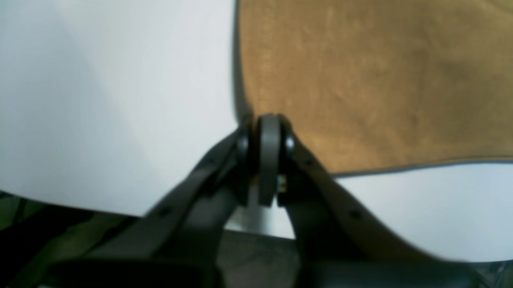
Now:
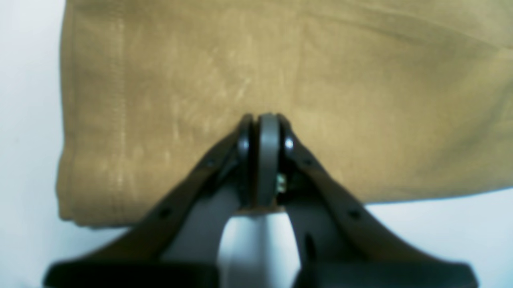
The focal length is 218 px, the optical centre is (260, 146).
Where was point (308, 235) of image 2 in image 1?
on the gripper
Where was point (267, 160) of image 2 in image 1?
moved
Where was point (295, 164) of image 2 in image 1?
on the gripper
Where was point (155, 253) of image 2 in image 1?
on the gripper
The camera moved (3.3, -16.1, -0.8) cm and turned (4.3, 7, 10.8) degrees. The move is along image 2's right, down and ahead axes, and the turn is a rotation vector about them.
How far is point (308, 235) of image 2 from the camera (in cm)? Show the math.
Same point in image 1: it moves with the camera, so can't triangulate
Depth ≈ 7.9 cm
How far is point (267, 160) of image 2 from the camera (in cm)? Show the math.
Same point in image 1: it moved, so can't triangulate
Depth ≈ 9.7 cm
